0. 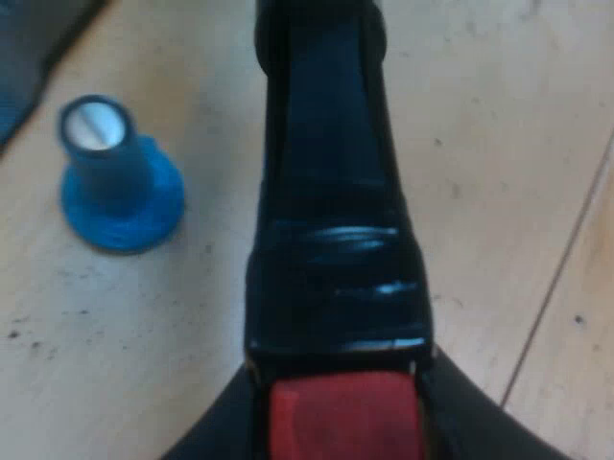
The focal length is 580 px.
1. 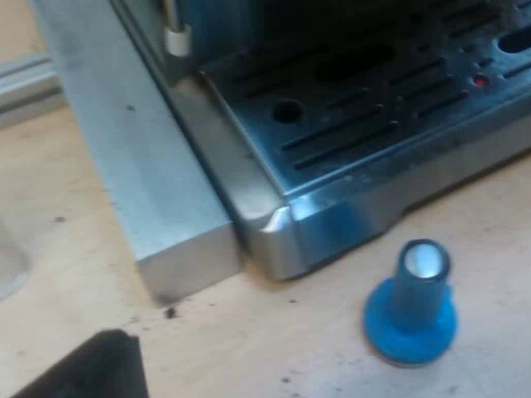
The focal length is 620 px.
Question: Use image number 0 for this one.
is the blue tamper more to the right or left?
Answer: left

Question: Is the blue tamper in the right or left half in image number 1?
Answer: right

